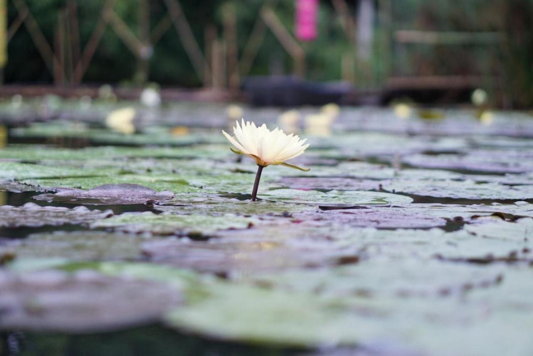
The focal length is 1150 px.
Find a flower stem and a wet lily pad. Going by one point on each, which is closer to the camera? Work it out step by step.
Flower stem: pixel (256, 183), depth ≈ 193.2 cm
Wet lily pad: pixel (245, 255), depth ≈ 152.5 cm
Comparison: 152.5 < 193.2
Closer: wet lily pad
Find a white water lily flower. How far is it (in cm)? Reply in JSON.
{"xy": [266, 144], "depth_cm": 188.9}
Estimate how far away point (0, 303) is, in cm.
131.0
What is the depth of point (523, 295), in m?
1.370
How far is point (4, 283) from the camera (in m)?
1.361
